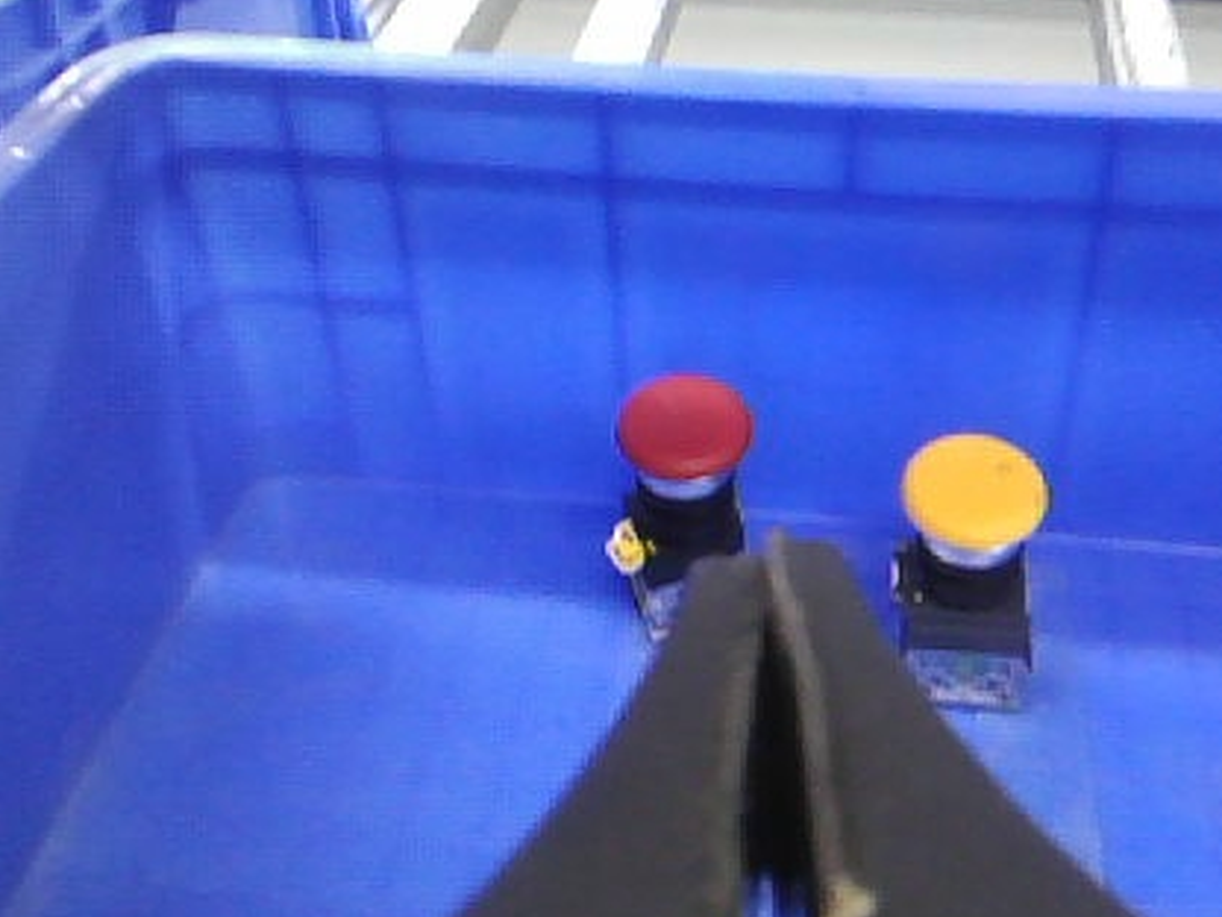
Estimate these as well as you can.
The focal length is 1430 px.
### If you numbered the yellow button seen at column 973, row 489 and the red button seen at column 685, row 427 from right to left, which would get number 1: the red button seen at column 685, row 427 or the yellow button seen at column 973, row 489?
the yellow button

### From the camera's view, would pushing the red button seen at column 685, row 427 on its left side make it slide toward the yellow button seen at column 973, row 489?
yes

